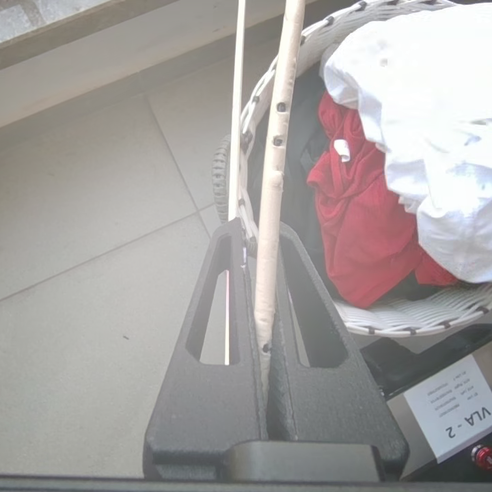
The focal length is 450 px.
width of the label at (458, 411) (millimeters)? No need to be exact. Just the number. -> 98
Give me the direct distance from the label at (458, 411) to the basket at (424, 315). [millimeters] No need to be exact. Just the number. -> 146
